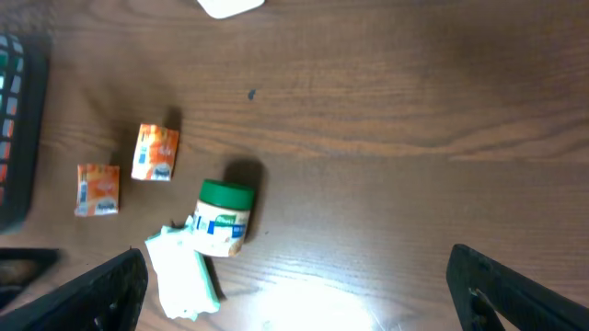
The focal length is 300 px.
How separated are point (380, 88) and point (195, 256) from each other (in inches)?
12.83

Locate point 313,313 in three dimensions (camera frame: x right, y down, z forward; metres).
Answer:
(0.027, 0.188, 0.373)

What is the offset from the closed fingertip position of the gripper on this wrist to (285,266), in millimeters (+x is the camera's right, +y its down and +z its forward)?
(-7, 98, 292)

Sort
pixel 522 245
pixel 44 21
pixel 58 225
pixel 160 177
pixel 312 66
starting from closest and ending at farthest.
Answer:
pixel 522 245 → pixel 312 66 → pixel 160 177 → pixel 58 225 → pixel 44 21

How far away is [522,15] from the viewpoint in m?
0.332

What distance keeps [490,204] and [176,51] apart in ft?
1.549

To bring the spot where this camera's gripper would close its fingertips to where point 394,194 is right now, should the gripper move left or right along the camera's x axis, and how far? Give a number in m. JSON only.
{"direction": "right", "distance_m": 0.123}

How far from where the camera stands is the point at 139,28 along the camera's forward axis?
48.3 centimetres

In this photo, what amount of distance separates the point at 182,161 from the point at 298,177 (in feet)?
0.588

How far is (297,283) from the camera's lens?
38.1 centimetres

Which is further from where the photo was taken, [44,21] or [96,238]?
[44,21]

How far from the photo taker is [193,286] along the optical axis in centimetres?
39.7

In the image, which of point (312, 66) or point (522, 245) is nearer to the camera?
point (522, 245)

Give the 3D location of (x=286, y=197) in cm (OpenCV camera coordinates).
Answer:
(-0.7, 4.4, 39.3)

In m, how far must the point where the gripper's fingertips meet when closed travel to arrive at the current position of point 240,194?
0.270

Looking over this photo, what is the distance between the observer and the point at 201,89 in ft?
1.448

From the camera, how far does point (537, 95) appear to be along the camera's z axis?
322mm

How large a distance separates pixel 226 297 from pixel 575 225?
0.412m

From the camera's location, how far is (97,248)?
475 millimetres

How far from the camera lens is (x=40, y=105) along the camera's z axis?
0.523 metres

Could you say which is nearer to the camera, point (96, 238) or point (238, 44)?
point (238, 44)

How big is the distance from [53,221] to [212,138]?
12.97 inches

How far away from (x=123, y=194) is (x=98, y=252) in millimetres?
104

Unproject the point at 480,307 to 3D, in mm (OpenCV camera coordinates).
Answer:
(50, 38, 78)

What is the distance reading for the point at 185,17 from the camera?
46.0 cm

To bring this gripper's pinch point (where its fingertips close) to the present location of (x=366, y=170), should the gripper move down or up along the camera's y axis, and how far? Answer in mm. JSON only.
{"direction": "up", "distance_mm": 27}

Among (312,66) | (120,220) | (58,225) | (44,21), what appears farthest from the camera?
(44,21)
